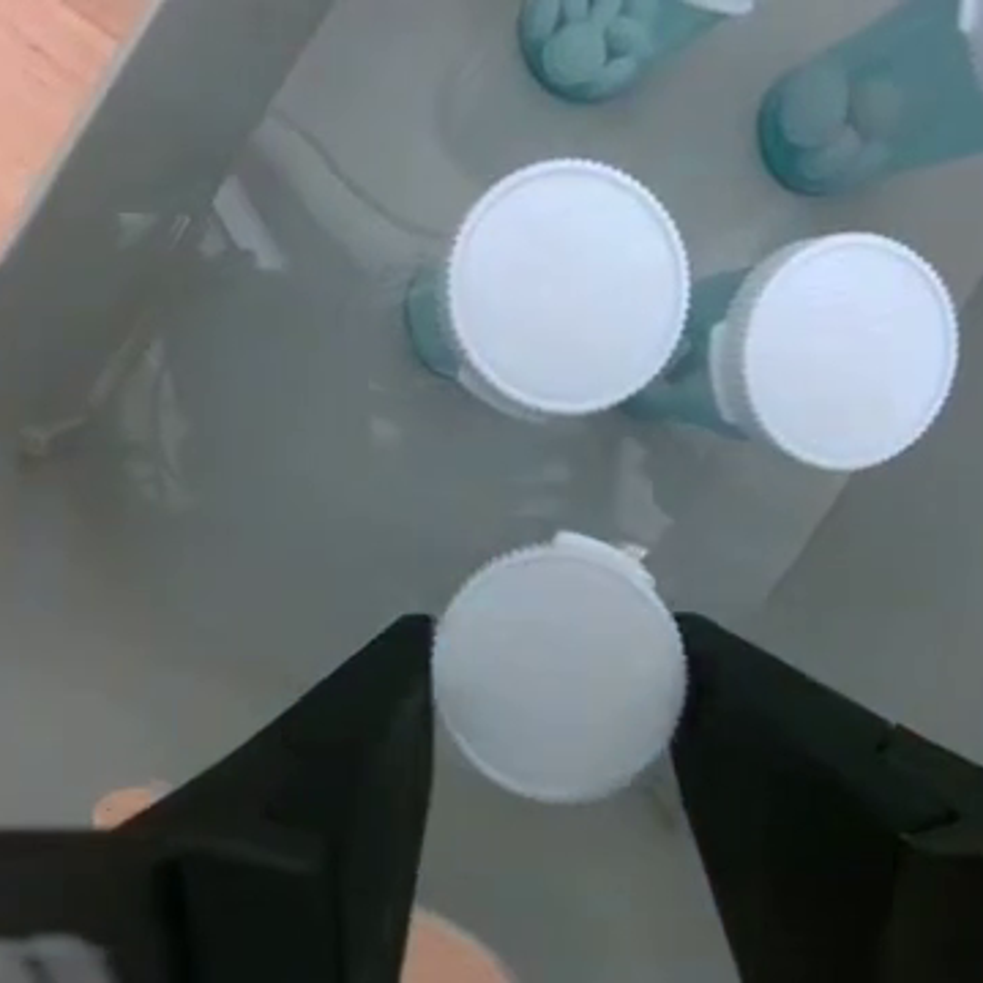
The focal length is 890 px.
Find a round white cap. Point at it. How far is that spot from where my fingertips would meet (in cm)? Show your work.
Where the fingertips would meet: pixel (546, 645), depth: about 10.9 cm
Round white cap: pixel (555, 651), depth: about 9.0 cm
Ahead = object depth - fingertip depth = 9.0 - 10.9 = -1.9 cm
Right of the fingertips: about -0.1 cm
Down from the fingertips: about -0.3 cm
Distance = sqrt(ahead^2 + right^2 + down^2) = sqrt((-1.9)^2 + (-0.1)^2 + (-0.3)^2) = 1.9 cm
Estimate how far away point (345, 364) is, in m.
0.150
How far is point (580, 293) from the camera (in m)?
0.091
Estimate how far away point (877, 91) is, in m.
0.122
